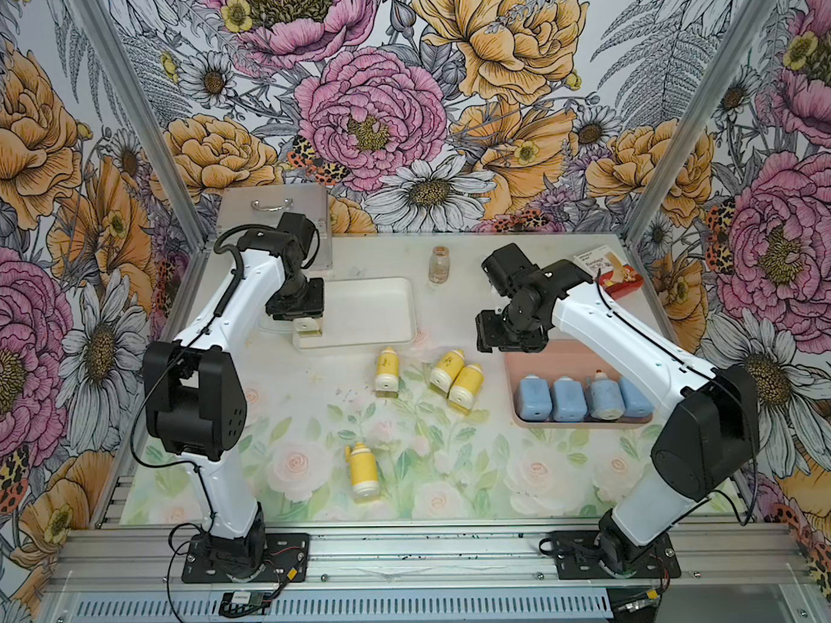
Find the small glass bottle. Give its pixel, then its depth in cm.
(439, 268), 112.7 cm
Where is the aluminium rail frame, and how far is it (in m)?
(789, 552), 0.783 m
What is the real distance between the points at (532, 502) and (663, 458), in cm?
38.4
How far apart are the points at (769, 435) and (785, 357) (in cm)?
15.3
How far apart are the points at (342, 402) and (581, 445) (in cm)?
47.8
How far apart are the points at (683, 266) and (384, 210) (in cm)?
73.8
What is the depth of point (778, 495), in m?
0.81
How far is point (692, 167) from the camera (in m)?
1.03
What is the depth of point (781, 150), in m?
0.79
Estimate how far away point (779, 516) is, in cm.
80.9
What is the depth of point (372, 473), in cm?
77.2
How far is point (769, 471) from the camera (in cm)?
82.5
